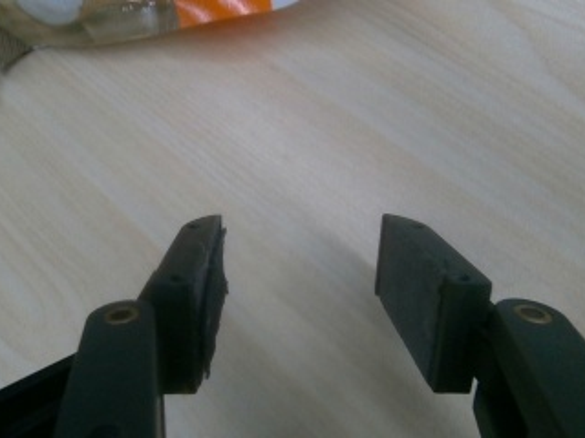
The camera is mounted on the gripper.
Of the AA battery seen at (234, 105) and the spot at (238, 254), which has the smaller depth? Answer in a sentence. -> I can't tell, because I don't see any AA battery.
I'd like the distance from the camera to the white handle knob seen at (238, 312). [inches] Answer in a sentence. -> I'd need a view that shows the white handle knob, and this one doesn't.
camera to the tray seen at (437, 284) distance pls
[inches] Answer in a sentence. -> I can't see the tray here.
